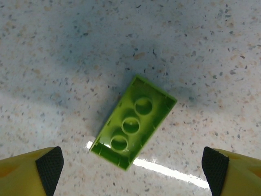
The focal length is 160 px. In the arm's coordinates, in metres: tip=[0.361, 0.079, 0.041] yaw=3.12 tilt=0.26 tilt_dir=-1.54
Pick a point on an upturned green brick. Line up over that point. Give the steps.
Upturned green brick: at (133, 122)
Spot straight below the gripper: (133, 138)
Offset right in the image ~ 0.001 m
Offset up in the image ~ 0.013 m
Image right, in the arm's axes = (cos(yaw), sin(yaw)) = (cos(3.12), sin(3.12)) = (-1.000, 0.022)
Image up, in the arm's axes = (-sin(yaw), cos(yaw)) = (-0.022, -1.000)
Move = offset right * image right + offset up * image up = 0.001 * (-1.000, 0.022) + 0.013 * (-0.022, -1.000) = (-0.001, -0.013) m
New position = tip + move = (0.361, 0.079) + (-0.001, -0.013) = (0.360, 0.066) m
Length of the move = sqrt((-0.001)**2 + (-0.013)**2) = 0.013 m
Lined up already (within 0.02 m)? 0.013 < 0.02, so yes
